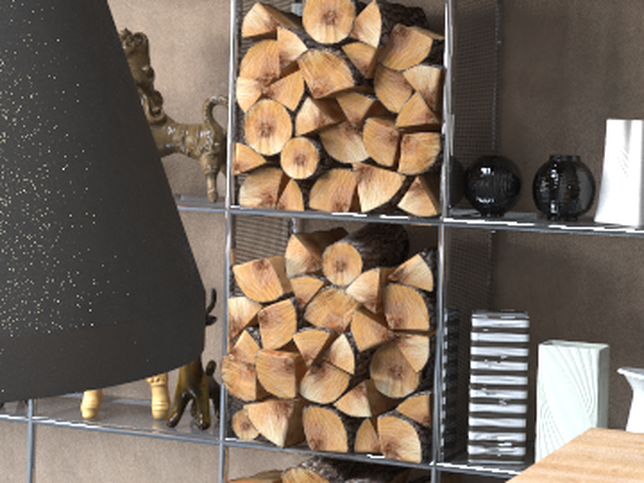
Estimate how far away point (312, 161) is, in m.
3.887
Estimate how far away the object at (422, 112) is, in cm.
385.6
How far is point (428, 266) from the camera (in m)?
3.814
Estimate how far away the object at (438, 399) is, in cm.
387.2
